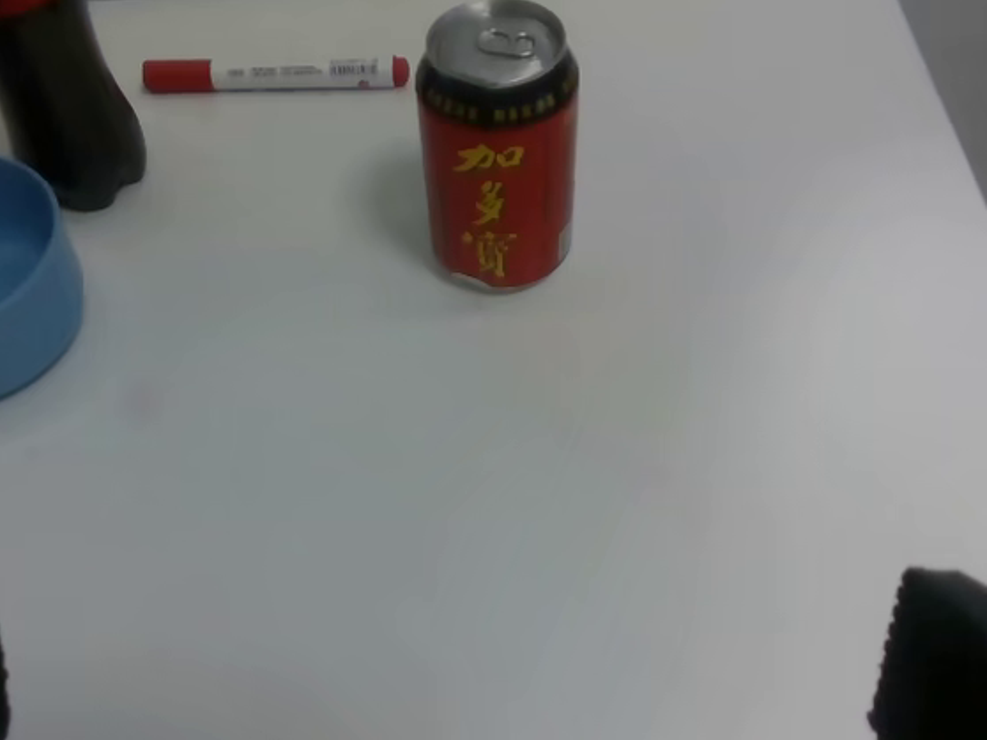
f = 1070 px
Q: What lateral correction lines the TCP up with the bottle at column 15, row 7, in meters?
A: 0.160 meters to the left
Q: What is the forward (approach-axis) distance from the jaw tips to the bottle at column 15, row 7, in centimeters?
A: approx. 38.0 centimeters
